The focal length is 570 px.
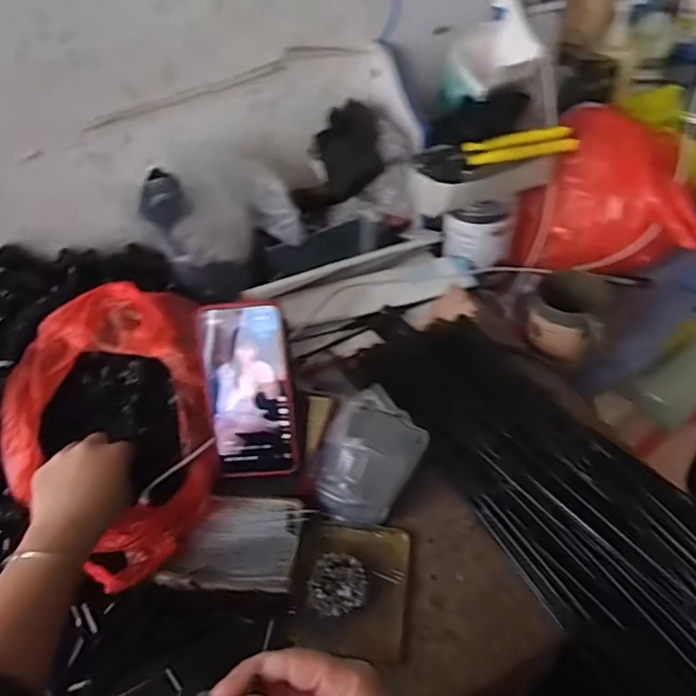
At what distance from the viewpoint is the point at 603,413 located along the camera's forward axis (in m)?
0.864

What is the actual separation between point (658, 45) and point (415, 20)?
42.3 cm

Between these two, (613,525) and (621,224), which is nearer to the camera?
(613,525)

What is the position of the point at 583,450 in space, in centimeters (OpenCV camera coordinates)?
(22.9, 9.9, 55.8)

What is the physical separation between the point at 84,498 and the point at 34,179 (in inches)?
17.27

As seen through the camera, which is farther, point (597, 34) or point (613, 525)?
point (597, 34)

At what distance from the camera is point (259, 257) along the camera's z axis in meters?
0.754

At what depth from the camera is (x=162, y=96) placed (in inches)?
26.84

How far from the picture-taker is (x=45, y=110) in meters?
0.652

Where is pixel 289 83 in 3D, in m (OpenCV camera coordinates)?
(-0.077, -0.347, 0.754)

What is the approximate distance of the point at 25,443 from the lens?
0.545 meters

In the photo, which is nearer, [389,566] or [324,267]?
[389,566]

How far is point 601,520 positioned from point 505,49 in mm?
585

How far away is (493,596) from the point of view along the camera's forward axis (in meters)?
0.505

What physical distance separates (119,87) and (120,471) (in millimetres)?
441

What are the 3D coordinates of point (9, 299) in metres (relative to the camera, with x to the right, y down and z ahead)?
(-0.392, -0.056, 0.666)

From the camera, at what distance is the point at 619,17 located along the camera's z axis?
85.8 centimetres

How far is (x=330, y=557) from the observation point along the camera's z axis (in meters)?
0.521

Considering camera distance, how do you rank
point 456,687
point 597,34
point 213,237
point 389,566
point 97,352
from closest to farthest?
point 456,687, point 389,566, point 97,352, point 213,237, point 597,34

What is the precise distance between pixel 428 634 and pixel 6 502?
398 millimetres

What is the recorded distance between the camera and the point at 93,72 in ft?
2.126

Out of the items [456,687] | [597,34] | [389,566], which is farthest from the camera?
[597,34]

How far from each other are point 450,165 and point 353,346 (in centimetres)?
26.7
